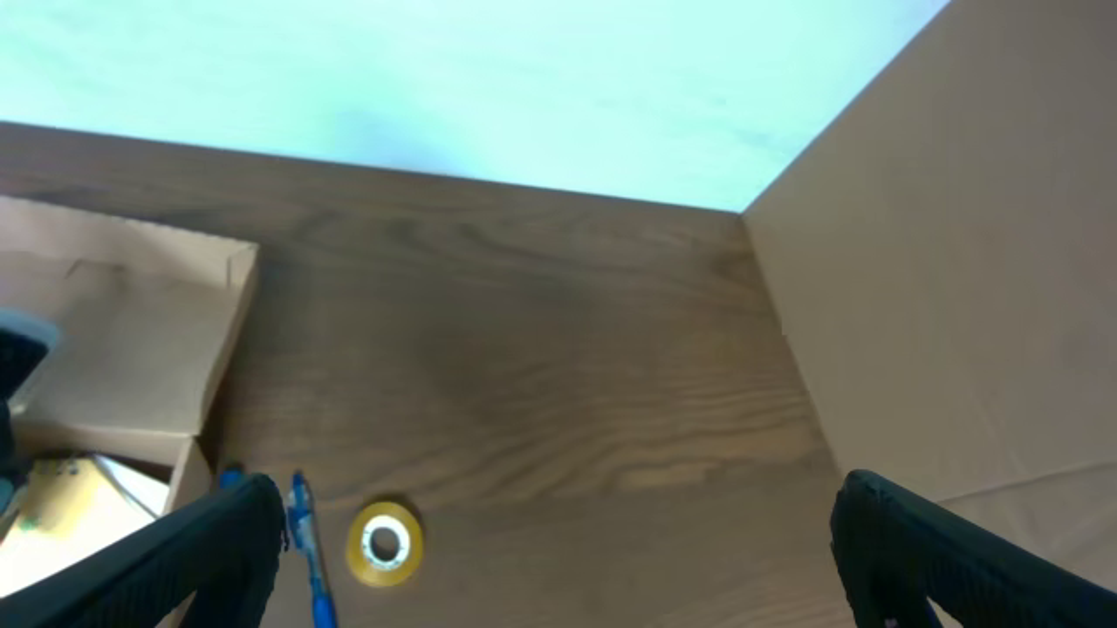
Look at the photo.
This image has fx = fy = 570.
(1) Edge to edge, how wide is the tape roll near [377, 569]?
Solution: approximately 54 mm
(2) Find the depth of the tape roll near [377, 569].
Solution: approximately 402 mm
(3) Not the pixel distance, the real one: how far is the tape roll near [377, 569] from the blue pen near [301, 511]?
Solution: approximately 71 mm
